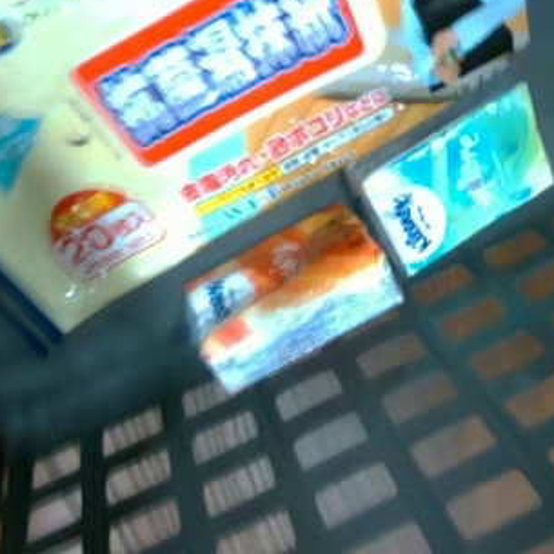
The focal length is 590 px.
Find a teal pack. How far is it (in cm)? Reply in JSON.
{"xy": [474, 171], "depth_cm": 23.0}
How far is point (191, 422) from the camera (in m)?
0.234
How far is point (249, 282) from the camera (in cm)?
22.2
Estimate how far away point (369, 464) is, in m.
0.197
